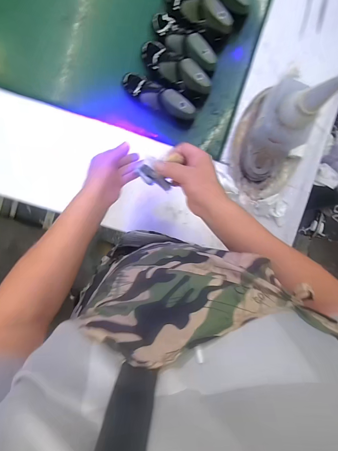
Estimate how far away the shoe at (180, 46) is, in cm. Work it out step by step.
Opposite edges: (151, 22), (217, 61)
True span parallel to the image plane ~ 19.3 cm
Span in the image = sqrt((217 - 151)**2 + (61 - 22)**2) = 77 px
Focal length ~ 250 px
Depth = focal length * true span / span in the image = 250 * 19.3 / 77 = 62.7 cm
